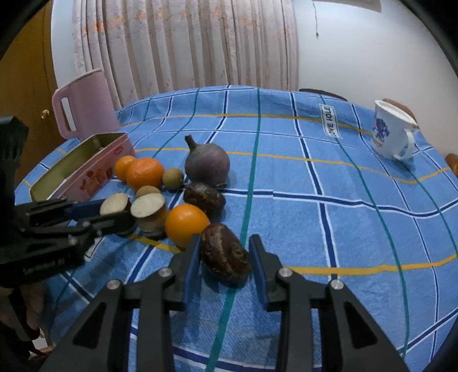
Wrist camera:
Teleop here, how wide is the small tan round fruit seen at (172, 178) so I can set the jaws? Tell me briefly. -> About 23 mm.
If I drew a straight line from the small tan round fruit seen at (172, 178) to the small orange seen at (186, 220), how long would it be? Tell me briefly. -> The distance is about 72 mm.
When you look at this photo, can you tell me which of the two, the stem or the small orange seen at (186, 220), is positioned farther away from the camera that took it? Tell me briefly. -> The stem, I'd say.
